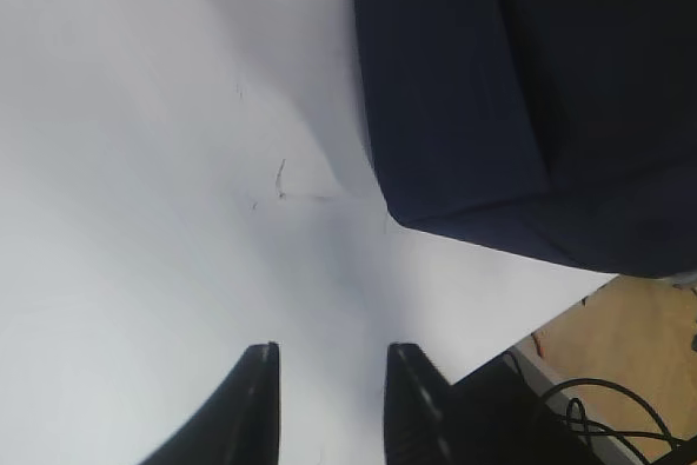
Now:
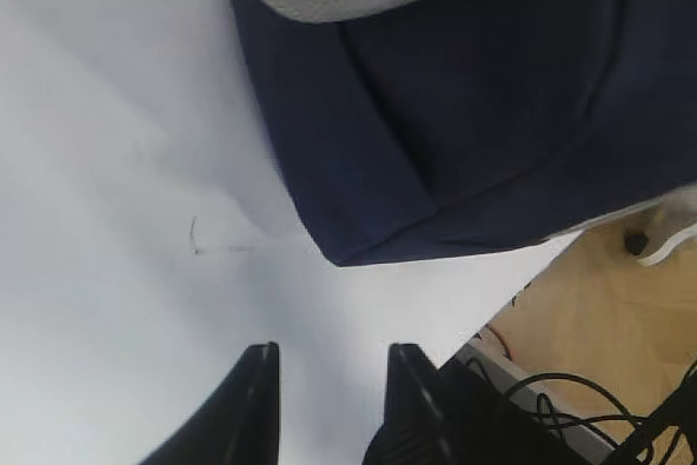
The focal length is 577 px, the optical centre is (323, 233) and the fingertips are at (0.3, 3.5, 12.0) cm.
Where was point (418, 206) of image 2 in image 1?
[528, 182]
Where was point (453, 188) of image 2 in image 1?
[574, 172]
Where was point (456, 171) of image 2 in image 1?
[581, 154]
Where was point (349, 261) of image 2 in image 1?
[415, 224]
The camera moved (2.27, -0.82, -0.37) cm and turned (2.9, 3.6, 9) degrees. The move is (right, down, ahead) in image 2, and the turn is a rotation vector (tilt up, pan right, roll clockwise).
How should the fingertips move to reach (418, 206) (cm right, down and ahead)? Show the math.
Same point in image 1: (528, 182)
Lens distortion: small
With the camera's turn undone = (528, 182) rotated by (-2.9, -3.6, -9) degrees = (479, 184)
Shift in x = 479 - 418 = 61 px
Pixels from centre = 479 - 323 = 156 px
Depth = (focal length * move right - pixels from centre * move ahead) / shift = (577 * 2.27 - 156 * (-0.37)) / 61 = (1309.79 - (-57.72)) / 61 = 1367.51 / 61 = 22.4 cm
Right of the camera = (x - centre x) * depth / focal length = (418 - 323) * 22.4 / 577 = 3.7 cm
Down from the camera = (y - centre y) * depth / focal length = (206 - 233) * 22.4 / 577 = -1.0 cm
From the fingertips = (right, down, depth) - fingertips = (3.7, -1.0, 22.4) - (0.3, 3.5, 12.0) = (3.4, -4.5, 10.4) cm
Would closing now pinch that exact spot? no
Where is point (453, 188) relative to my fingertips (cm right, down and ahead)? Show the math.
Same point in image 1: (574, 172)
Lens distortion: small
With the camera's turn undone = (574, 172) rotated by (-2.9, -3.6, -9) degrees = (521, 168)
Shift in x = 521 - 453 = 68 px
Pixels from centre = 521 - 323 = 198 px
Depth = (focal length * move right - pixels from centre * move ahead) / shift = (577 * 2.27 - 198 * (-0.37)) / 68 = (1309.79 - (-73.26)) / 68 = 1383.05 / 68 = 20.3 cm
Right of the camera = (x - centre x) * depth / focal length = (453 - 323) * 20.3 / 577 = 4.6 cm
Down from the camera = (y - centre y) * depth / focal length = (188 - 233) * 20.3 / 577 = -1.6 cm
From the fingertips = (right, down, depth) - fingertips = (4.6, -1.6, 20.3) - (0.3, 3.5, 12.0) = (4.3, -5.1, 8.3) cm
Would closing now pinch that exact spot? no
